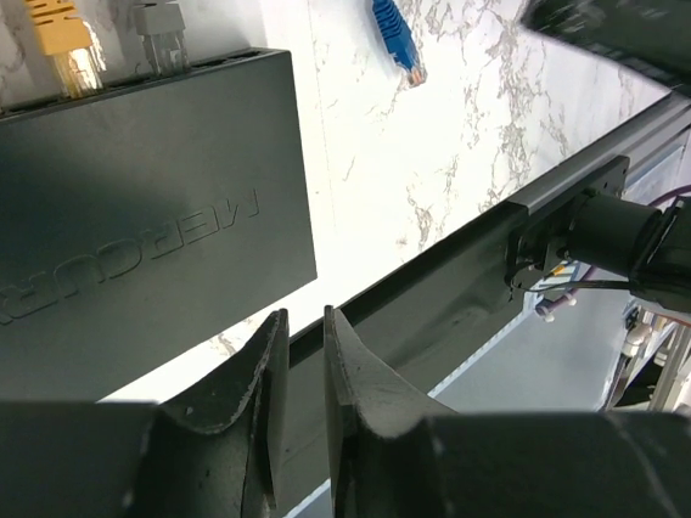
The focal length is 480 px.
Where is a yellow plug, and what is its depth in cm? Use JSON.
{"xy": [62, 32], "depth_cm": 13.1}
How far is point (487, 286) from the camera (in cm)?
38.3
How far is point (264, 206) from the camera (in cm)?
18.7
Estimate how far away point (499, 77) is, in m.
0.30
